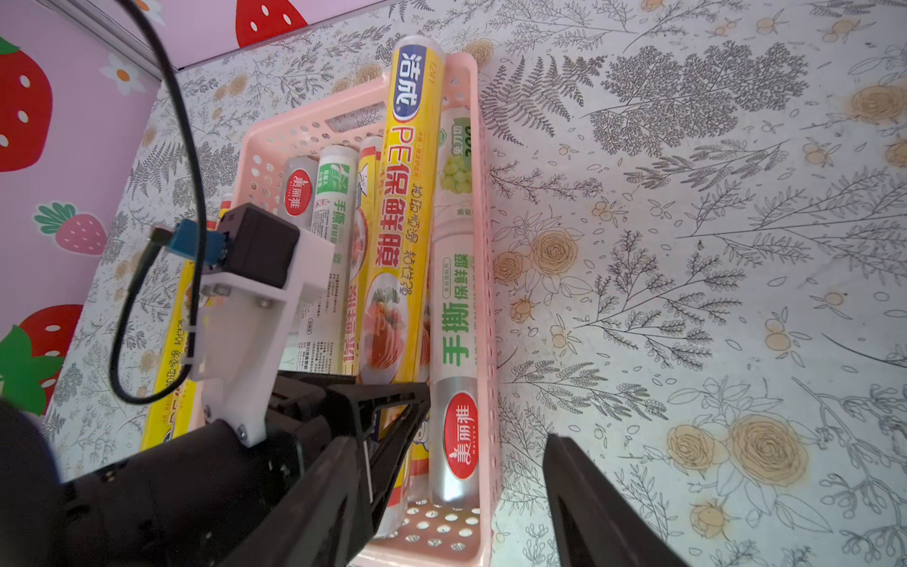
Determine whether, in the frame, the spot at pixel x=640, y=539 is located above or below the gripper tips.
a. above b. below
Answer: b
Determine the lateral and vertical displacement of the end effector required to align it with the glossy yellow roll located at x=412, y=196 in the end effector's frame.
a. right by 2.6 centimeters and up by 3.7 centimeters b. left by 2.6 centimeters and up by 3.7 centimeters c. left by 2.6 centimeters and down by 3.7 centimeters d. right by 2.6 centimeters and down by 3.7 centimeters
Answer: b
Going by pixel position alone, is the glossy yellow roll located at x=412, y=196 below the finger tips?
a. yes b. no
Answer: b
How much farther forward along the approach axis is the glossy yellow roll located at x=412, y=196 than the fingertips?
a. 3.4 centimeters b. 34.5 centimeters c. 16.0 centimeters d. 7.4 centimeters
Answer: c
